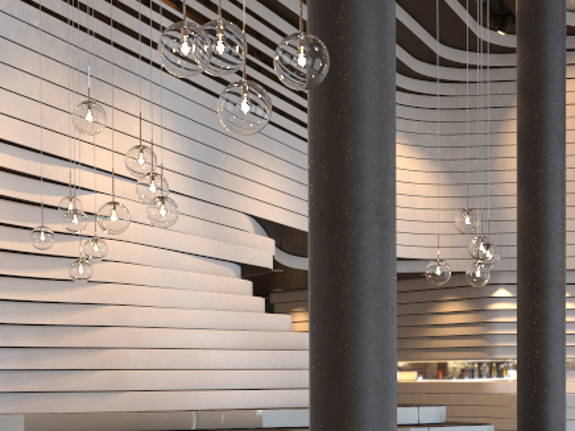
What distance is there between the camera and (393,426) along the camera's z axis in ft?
15.8

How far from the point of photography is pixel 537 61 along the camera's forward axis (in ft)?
29.9

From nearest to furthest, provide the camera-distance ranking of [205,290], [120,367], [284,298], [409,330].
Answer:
[120,367], [205,290], [409,330], [284,298]

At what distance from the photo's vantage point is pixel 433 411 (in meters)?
10.8

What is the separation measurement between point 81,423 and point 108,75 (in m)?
2.86

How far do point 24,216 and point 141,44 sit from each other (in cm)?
219

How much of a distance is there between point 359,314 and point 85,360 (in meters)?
5.21

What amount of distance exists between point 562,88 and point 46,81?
391cm

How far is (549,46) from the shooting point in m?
9.12

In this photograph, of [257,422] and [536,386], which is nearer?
[536,386]

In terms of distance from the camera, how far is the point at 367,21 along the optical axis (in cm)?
495

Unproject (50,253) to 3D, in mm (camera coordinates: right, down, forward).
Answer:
(-1861, 307, 9240)

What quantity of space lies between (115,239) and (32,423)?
1.68 m

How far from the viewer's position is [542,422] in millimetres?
8734

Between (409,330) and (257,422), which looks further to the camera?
(409,330)

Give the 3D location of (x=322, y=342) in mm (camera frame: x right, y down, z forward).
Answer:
(145, 524, 4817)

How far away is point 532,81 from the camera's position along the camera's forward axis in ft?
29.9

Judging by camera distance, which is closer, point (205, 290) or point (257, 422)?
point (257, 422)

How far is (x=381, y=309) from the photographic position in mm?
4821

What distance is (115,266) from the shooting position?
976cm

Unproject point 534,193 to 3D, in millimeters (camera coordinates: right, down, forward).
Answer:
(1886, -162, 8991)

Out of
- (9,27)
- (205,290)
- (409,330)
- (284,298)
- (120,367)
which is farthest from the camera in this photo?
(284,298)

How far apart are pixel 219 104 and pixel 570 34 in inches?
550
